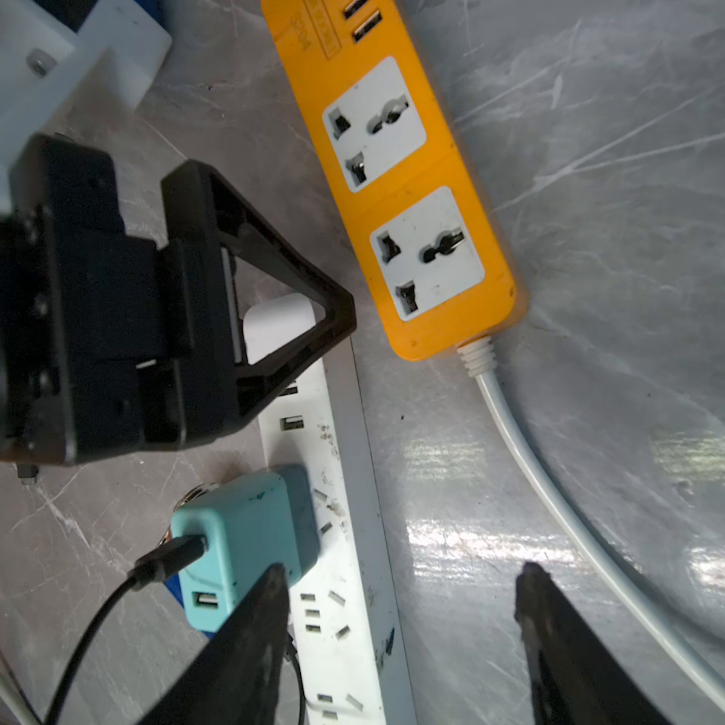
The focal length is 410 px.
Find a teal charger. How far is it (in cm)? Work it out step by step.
Location: (254, 519)
Opposite edges: (198, 559), (318, 535)
Apparent span = √((318 - 198)² + (559 - 535)²) = 122 px
Real span ≈ 4.7 cm
Distance = focal length · real span / apparent span = 410 · 4.7 / 122 = 15.8 cm
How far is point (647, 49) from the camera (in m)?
0.14
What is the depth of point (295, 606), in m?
0.09
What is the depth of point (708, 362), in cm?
13.8
